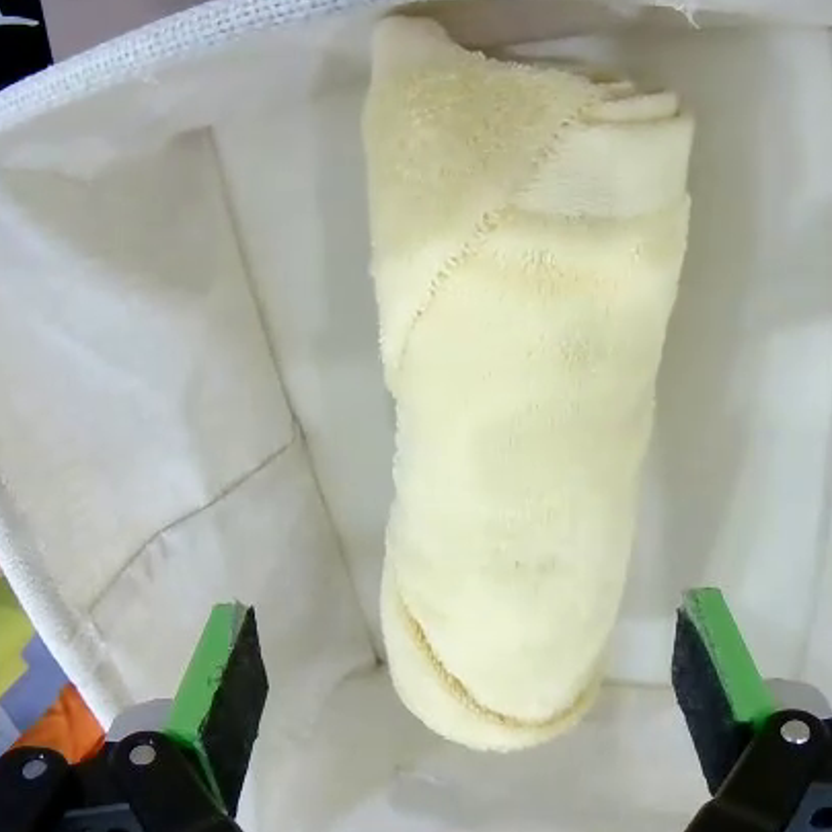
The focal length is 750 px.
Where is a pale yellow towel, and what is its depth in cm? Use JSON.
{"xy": [528, 185], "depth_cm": 15.0}
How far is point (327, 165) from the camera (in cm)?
23.2
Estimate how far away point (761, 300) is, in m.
0.217
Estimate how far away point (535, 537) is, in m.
0.194
